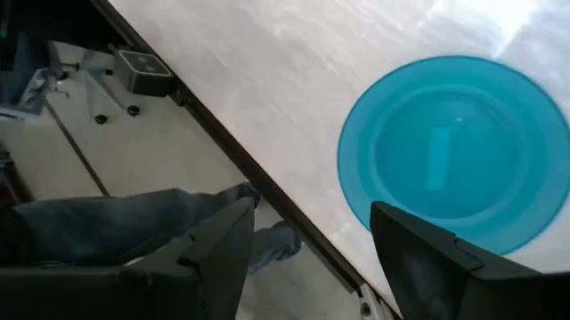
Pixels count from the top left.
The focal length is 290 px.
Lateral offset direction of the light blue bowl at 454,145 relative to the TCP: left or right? Going by the photo, right.
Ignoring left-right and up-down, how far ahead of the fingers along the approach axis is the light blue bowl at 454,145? Roughly 103 mm ahead of the tips.
